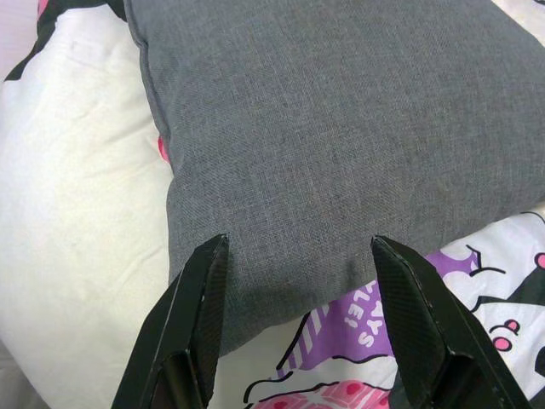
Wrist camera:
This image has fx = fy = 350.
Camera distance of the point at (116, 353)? 17.6 centimeters.
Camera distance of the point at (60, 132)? 22.2 centimeters.
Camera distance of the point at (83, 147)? 21.9 centimeters.
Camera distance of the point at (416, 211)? 15.8 centimeters.
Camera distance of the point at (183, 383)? 7.1 centimeters.
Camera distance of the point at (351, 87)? 15.6 centimeters.
